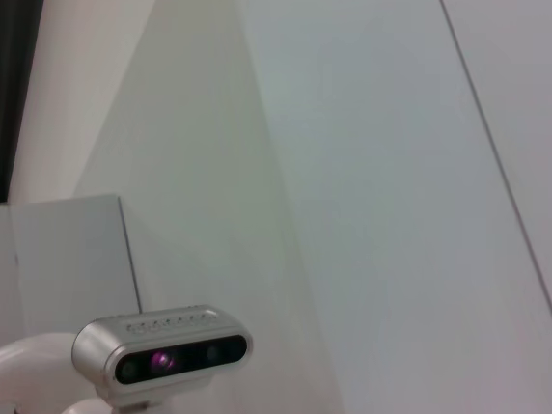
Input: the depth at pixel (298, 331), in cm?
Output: It's about 111.5 cm away.
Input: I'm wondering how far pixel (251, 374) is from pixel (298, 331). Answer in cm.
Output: Best guess: 27.7 cm.
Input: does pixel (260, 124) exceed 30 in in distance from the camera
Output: yes
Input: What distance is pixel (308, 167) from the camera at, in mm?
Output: The depth is 896 mm.
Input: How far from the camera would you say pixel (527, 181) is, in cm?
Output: 56.2 cm, roughly.
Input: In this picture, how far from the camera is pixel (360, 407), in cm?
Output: 84.8 cm, roughly.
